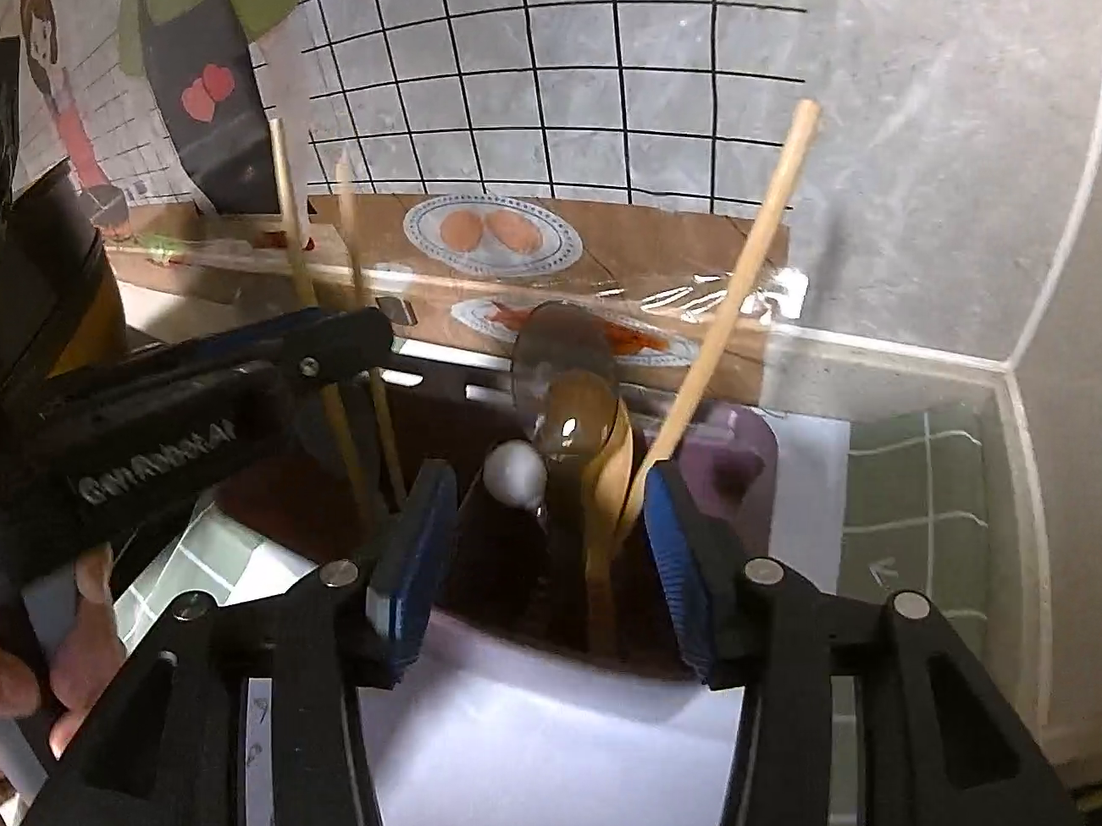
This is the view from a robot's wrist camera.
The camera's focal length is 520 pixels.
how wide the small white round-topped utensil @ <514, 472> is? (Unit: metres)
It measures about 0.022 m.
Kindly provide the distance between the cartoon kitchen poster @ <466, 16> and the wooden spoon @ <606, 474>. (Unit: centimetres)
The distance is about 20.8 cm.
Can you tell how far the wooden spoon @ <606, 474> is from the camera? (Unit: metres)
0.158 m.
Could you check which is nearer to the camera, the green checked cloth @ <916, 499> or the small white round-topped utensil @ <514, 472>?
Should be the small white round-topped utensil.
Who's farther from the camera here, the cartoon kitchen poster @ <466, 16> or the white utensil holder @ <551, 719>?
I'd go with the cartoon kitchen poster.
